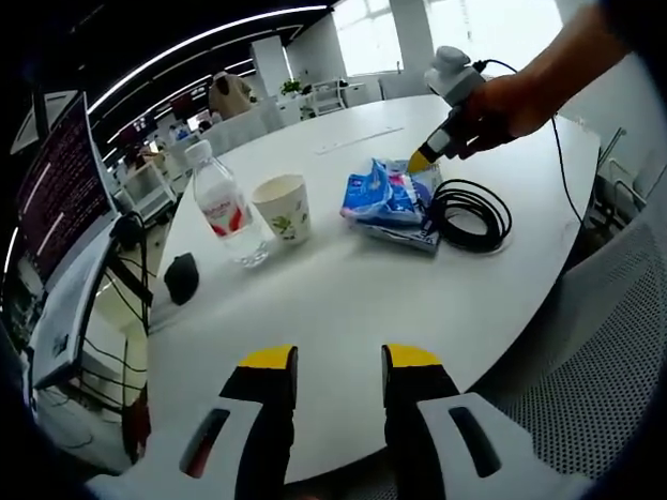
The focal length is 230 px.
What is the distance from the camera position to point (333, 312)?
22.2 cm

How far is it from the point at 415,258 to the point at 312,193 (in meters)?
0.238

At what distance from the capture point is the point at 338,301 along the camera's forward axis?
23.0cm

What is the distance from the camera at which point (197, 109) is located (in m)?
2.389

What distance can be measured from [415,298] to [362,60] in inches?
181.72

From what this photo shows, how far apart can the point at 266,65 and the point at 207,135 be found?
4960 mm

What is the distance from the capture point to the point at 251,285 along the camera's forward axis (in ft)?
0.897

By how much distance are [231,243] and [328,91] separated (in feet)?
11.700

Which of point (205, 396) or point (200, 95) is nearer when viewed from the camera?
point (205, 396)

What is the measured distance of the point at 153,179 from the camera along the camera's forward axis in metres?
1.697

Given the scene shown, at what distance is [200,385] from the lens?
18.1 cm

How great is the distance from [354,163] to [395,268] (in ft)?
1.002

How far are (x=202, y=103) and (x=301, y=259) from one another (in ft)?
11.566

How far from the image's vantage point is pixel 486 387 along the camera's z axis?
0.422ft

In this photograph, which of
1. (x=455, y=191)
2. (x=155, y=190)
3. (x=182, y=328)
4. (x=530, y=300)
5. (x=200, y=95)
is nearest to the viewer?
(x=530, y=300)

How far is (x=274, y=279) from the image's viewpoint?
0.271m

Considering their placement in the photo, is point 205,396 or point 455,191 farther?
point 455,191

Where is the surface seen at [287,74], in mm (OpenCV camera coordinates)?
(-1160, -4275, 4226)

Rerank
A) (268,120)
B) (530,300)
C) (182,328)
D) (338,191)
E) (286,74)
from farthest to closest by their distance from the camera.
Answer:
(286,74), (268,120), (338,191), (182,328), (530,300)

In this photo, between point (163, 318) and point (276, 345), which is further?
point (163, 318)

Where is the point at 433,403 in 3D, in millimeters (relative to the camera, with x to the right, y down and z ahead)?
(35, 54, 61)

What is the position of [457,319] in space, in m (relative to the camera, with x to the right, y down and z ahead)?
(0.115, 0.065, 0.181)

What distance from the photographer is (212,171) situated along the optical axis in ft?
0.702
